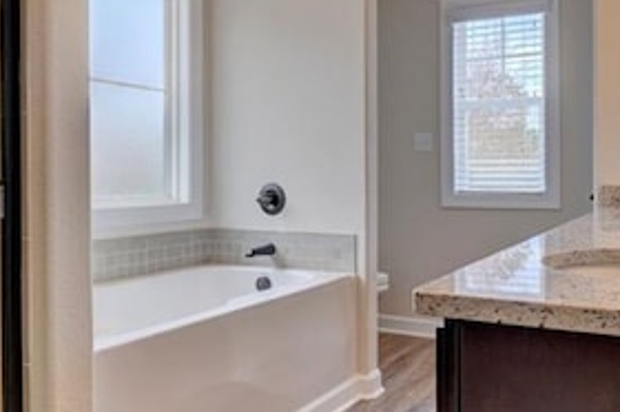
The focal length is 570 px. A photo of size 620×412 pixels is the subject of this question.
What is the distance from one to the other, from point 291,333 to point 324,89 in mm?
1196

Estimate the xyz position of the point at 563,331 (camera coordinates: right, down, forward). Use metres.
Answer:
(0.34, 0.17, 0.74)

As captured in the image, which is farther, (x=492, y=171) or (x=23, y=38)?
(x=492, y=171)

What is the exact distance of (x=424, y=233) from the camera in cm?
387

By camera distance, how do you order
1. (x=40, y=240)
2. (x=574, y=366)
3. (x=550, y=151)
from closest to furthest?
(x=574, y=366) < (x=40, y=240) < (x=550, y=151)

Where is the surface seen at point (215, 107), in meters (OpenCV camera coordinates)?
(-0.49, -0.55, 3.21)

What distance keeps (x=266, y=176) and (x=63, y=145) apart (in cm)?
158

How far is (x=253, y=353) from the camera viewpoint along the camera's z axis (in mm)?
2214

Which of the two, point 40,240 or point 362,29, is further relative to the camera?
point 362,29

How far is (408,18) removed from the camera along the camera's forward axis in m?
3.86

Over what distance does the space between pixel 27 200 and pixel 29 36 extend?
405 mm

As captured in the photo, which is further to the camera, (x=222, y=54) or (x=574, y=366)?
(x=222, y=54)

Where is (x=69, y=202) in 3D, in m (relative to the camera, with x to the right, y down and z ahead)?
(-0.59, -0.01, 1.54)

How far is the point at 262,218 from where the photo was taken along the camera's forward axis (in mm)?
3085

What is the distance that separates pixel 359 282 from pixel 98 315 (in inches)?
45.6

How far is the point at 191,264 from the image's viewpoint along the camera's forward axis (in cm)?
311

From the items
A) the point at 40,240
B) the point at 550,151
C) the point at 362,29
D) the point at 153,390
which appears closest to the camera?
the point at 40,240

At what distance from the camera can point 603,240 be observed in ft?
4.48

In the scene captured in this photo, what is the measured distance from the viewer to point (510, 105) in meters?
3.53

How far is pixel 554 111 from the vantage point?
132 inches

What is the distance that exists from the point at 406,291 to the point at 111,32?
7.86ft

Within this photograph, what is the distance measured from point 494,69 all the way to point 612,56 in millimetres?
1233

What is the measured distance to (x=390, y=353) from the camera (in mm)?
3506
